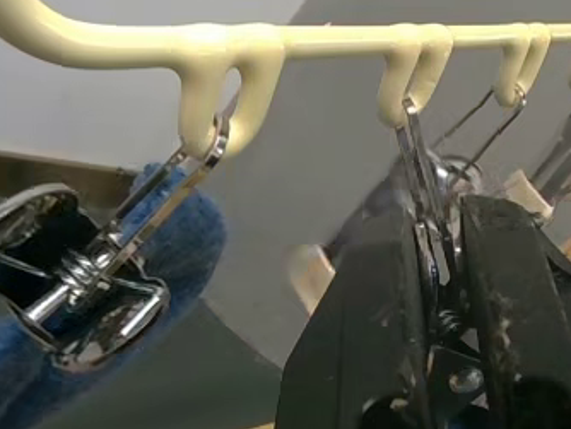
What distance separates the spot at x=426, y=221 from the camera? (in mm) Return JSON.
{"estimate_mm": 98}
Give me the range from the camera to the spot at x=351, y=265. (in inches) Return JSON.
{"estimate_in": 3}
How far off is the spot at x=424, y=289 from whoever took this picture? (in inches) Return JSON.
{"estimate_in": 4}
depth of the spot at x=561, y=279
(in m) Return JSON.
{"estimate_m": 0.08}
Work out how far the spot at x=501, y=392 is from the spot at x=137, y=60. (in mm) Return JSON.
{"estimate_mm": 61}
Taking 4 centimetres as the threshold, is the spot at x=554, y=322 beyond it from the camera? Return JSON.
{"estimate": true}
